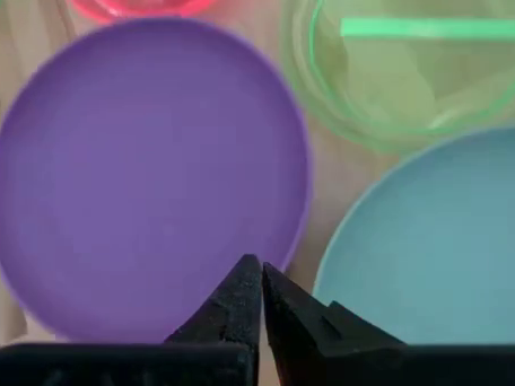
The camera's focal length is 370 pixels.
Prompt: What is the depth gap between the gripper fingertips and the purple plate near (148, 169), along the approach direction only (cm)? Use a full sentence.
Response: The remaining forward travel before the fingers are even with the purple plate near (148, 169) is 12.5 cm.

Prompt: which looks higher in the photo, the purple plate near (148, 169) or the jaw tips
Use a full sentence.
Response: The purple plate near (148, 169) is higher in the photo.

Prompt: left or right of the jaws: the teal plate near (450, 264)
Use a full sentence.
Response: To bring the tool in line with the teal plate near (450, 264), nudge it right.

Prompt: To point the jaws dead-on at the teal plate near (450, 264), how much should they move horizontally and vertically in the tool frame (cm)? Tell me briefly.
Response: You'd move 10.6 cm to the right and 3.7 cm down.

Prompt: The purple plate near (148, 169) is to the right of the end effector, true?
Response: No.

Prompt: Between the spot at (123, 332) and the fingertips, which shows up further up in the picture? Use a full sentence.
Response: In the picture, the fingertips appear further up.

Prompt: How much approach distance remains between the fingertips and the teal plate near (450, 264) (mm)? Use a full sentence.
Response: In the pointing direction, the distance still to close between the jaws and the teal plate near (450, 264) is 67 mm.

